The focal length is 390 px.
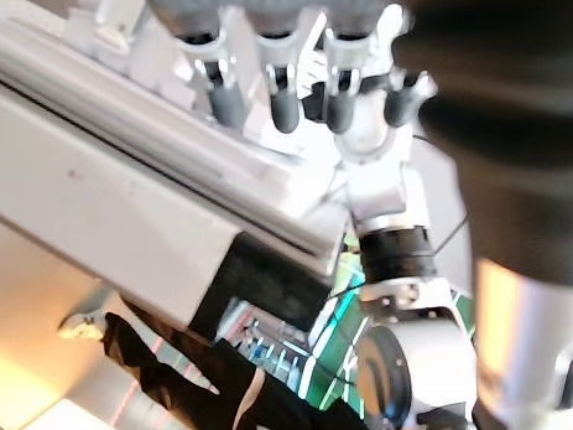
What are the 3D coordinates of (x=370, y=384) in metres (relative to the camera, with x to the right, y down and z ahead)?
(0.067, 0.136, 0.299)

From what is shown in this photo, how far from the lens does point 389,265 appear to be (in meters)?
0.32

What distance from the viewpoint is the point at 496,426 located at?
12.4 centimetres

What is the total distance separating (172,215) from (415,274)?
212mm

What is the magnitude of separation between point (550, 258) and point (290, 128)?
15.1 centimetres

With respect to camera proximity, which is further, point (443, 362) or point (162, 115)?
point (443, 362)

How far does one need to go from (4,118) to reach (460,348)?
305 millimetres

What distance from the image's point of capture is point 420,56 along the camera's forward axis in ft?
0.21

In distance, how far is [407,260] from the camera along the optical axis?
31.5 centimetres

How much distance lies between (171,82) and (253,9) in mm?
164

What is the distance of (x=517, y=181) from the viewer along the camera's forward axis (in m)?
0.07

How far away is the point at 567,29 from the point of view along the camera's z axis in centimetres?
4.8

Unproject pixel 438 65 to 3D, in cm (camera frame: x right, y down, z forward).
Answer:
(2.5, -2.5, 6.4)

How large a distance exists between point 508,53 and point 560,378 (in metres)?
0.09

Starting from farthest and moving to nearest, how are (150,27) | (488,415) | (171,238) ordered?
(150,27) > (171,238) > (488,415)

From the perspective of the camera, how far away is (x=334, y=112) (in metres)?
0.20

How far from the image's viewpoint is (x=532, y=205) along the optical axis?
0.07 metres

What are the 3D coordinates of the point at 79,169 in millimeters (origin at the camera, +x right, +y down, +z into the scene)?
(-88, -19, 179)

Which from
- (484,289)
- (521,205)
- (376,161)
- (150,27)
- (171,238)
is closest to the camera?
(521,205)

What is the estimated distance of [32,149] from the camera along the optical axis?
183 mm

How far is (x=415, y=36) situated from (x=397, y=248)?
273mm

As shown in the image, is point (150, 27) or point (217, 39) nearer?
point (217, 39)

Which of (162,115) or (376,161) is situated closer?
(162,115)
